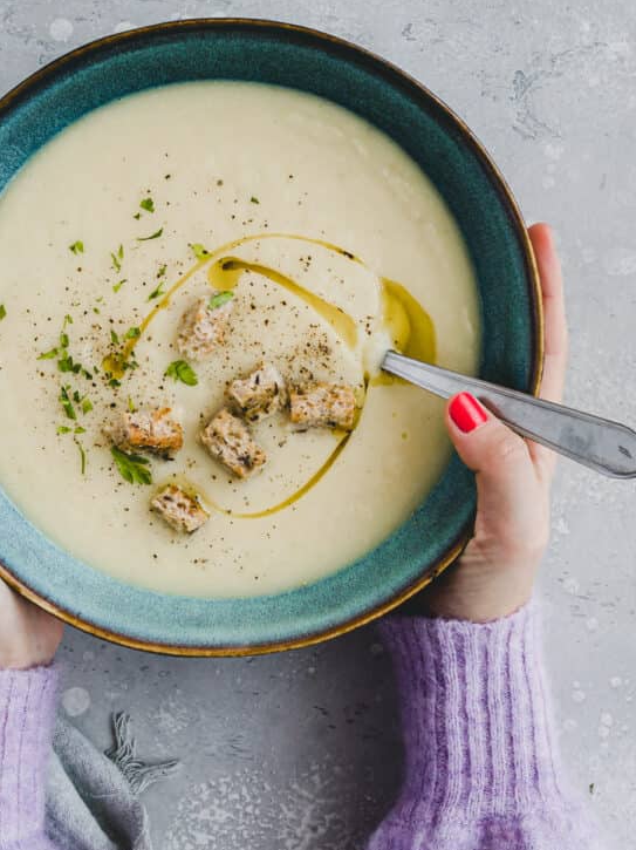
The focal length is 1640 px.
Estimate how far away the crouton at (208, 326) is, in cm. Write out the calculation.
Edges: (204, 295), (204, 358)
Physical span ≈ 2.2 cm
Apparent span = 358 - 295 = 63 px
Distance = focal length · physical span / apparent span = 1640 · 2.2 / 63 = 57.3 cm
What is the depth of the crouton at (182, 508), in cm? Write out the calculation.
Edges: (158, 487), (202, 527)
Physical span ≈ 2.1 cm
Apparent span = √((202 - 158)² + (527 - 487)²) = 59 px
Distance = focal length · physical span / apparent span = 1640 · 2.1 / 59 = 58.4 cm
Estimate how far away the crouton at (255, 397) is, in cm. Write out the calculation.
Edges: (228, 409), (284, 381)
Physical span ≈ 2.2 cm
Apparent span = √((284 - 228)² + (409 - 381)²) = 63 px
Distance = focal length · physical span / apparent span = 1640 · 2.2 / 63 = 57.3 cm
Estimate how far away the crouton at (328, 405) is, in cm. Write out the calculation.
Edges: (287, 406), (360, 409)
Physical span ≈ 2.6 cm
Apparent span = √((360 - 287)² + (409 - 406)²) = 73 px
Distance = focal length · physical span / apparent span = 1640 · 2.6 / 73 = 58.4 cm
